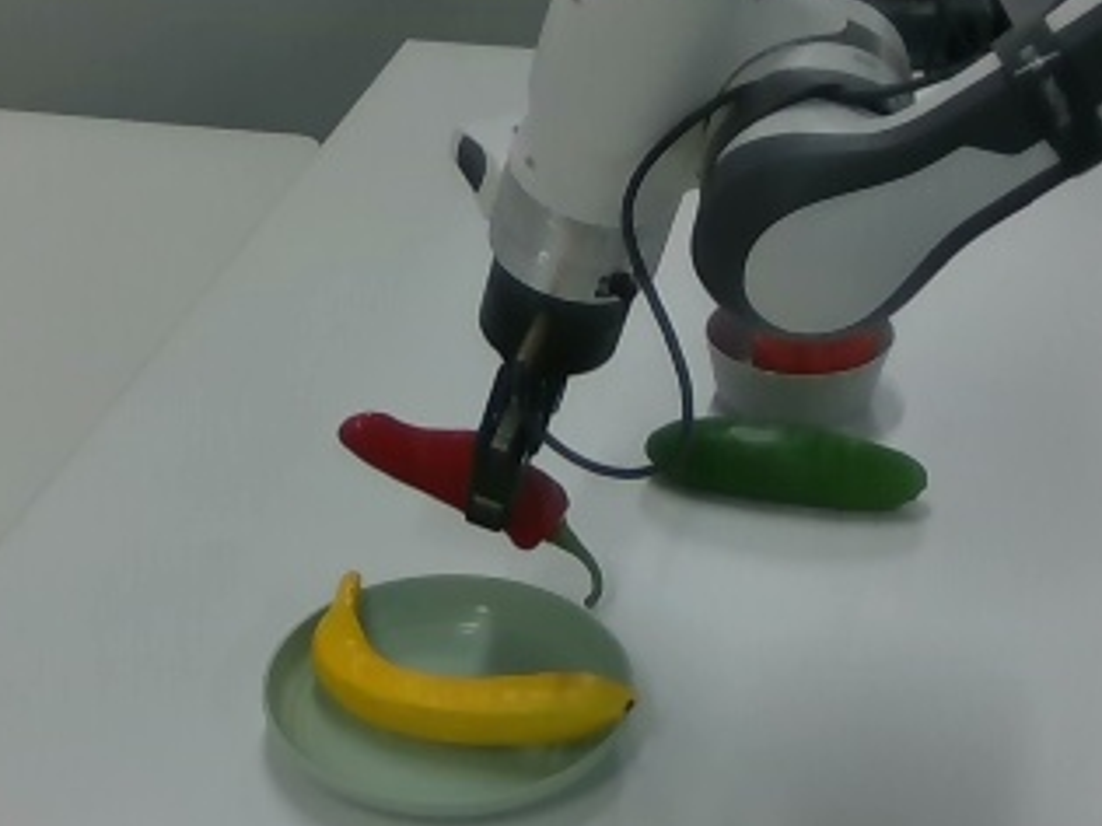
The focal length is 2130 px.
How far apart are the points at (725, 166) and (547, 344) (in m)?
0.167
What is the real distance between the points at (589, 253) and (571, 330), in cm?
5.5
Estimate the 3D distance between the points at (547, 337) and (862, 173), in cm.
21.8
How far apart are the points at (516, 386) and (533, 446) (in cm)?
4.8
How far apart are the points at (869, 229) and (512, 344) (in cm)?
23.0
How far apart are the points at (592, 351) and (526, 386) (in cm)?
3.9
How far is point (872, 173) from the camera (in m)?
0.893
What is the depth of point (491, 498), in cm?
117.3
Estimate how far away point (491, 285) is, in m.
1.088
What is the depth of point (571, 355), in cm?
108.4
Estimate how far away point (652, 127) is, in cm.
97.1
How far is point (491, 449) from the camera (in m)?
1.103
